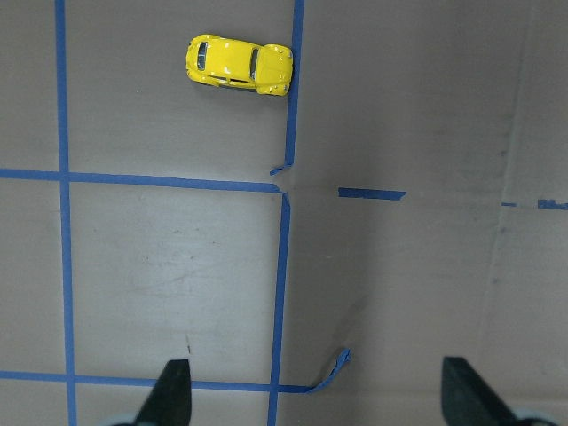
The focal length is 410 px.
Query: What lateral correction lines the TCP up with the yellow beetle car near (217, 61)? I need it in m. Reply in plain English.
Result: Measured left/right from the fingertips, the yellow beetle car near (217, 61) sits 0.079 metres left.
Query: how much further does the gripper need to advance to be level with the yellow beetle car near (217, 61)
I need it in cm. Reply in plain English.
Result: For the fingertips to be even with the yellow beetle car near (217, 61), the arm must advance 25.5 centimetres.
